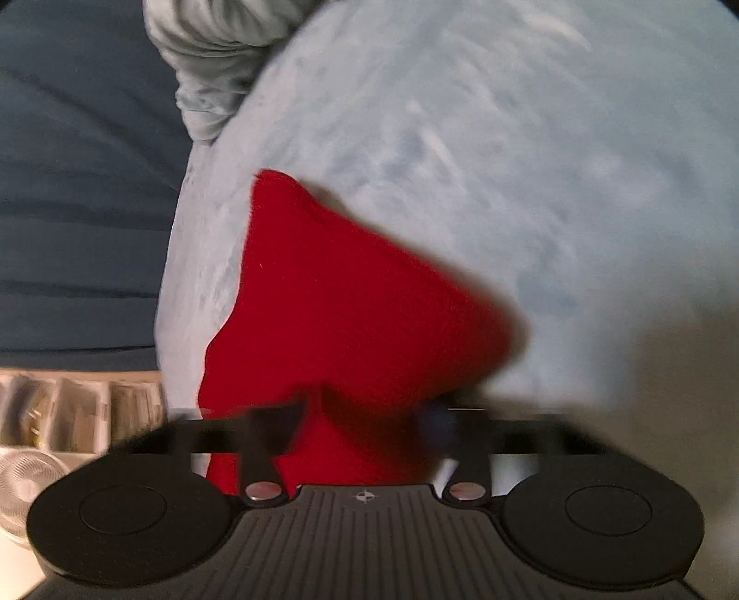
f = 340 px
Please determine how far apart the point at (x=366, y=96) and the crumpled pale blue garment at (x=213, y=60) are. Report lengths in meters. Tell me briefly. Close to 0.452 m.
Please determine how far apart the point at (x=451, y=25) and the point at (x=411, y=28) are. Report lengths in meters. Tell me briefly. Close to 0.047 m.
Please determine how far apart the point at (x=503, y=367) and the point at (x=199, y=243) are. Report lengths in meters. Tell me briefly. Close to 0.726 m.
